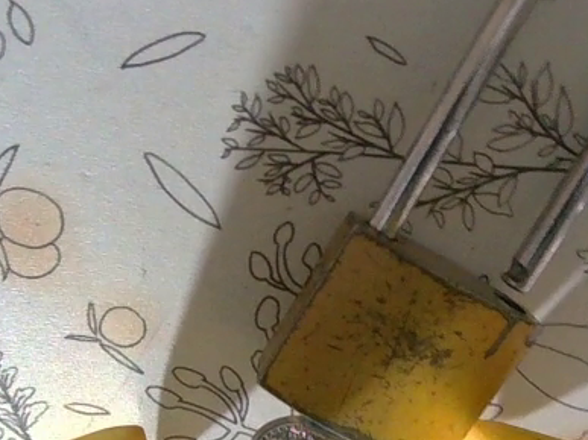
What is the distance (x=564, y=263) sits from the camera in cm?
8.7

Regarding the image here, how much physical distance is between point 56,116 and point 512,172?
6.2cm

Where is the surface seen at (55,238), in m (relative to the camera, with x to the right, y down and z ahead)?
(-0.033, 0.003, 0.083)

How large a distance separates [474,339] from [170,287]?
43 mm

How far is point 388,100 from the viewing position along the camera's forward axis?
0.257 ft

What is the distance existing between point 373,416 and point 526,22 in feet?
0.18

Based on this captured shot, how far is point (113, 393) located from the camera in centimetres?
9.1

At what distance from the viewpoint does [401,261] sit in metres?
0.07

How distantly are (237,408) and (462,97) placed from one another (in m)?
0.06

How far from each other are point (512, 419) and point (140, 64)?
78mm

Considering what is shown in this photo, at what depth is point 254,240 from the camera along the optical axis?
0.275 ft

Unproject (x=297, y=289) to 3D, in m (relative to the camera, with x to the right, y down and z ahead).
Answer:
(0.000, 0.010, 0.086)

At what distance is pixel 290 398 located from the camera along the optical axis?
8.0cm

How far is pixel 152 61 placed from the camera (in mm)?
76

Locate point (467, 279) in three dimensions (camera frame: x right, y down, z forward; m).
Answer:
(0.024, 0.008, 0.081)

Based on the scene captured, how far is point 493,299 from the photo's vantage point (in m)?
0.08

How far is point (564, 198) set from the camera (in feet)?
0.27

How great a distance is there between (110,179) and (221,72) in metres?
0.02
